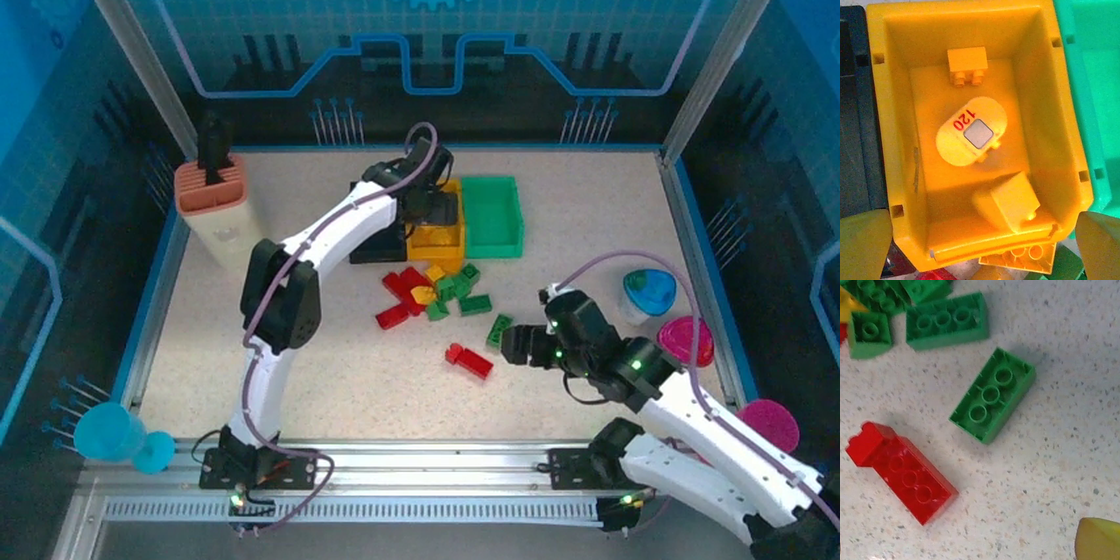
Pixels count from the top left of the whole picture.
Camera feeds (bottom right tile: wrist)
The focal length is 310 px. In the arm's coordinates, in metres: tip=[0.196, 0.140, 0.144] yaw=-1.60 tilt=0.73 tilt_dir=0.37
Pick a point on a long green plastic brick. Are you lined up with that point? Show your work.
Long green plastic brick: pixel (993, 394)
Where the gripper would land if lowered vertically: (1018, 505)
Offset right in the image ≈ -0.013 m
Offset up in the image ≈ 0.080 m
Image right, in the arm's axes = (cos(yaw), sin(yaw)) = (cos(-1.60), sin(-1.60)) = (-0.029, -1.000)
Image up, in the arm's axes = (-sin(yaw), cos(yaw)) = (1.000, -0.029)
Move = offset right × image right + offset up × image up = -0.013 × (-0.029, -1.000) + 0.080 × (1.000, -0.029) = (0.080, 0.011) m
Goal = tip + move = (0.196, 0.140) + (0.080, 0.011) = (0.276, 0.151) m
Distance to move = √(0.080² + 0.011²) = 0.081 m
Lined up (within 0.02 m)? 0.081 ≥ 0.02, so no
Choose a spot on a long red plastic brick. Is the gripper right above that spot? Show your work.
Long red plastic brick: pixel (906, 474)
Where the gripper would land if lowered vertically: (1018, 505)
Offset right in the image ≈ -0.080 m
Offset up in the image ≈ 0.023 m
Image right, in the arm's axes = (cos(yaw), sin(yaw)) = (cos(-1.60), sin(-1.60)) = (-0.029, -1.000)
Image up, in the arm's axes = (-sin(yaw), cos(yaw)) = (1.000, -0.029)
Move = offset right × image right + offset up × image up = -0.080 × (-0.029, -1.000) + 0.023 × (1.000, -0.029) = (0.025, 0.079) m
Goal = tip + move = (0.196, 0.140) + (0.025, 0.079) = (0.221, 0.219) m
Distance to move = √(0.025² + 0.079²) = 0.083 m
Lined up (within 0.02 m)? 0.083 ≥ 0.02, so no
